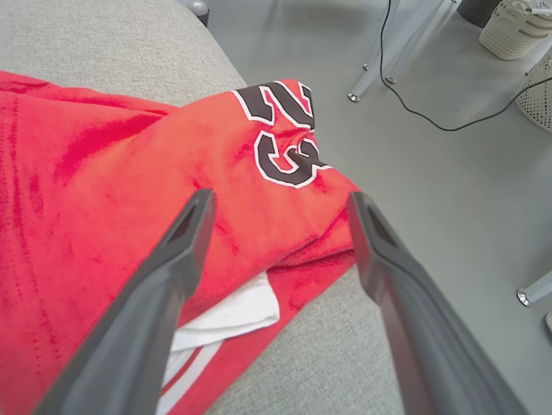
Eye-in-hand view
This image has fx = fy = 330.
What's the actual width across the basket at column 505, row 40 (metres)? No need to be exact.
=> That'd be about 0.17 m.
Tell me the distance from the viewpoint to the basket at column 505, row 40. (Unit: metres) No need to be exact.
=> That's 1.65 m.
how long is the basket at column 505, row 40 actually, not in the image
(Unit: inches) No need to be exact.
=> Looks like 10 in.
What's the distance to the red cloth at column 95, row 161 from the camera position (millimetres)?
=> It's 188 mm away.
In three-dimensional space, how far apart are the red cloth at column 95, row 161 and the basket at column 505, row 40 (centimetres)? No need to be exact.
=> About 206 cm apart.
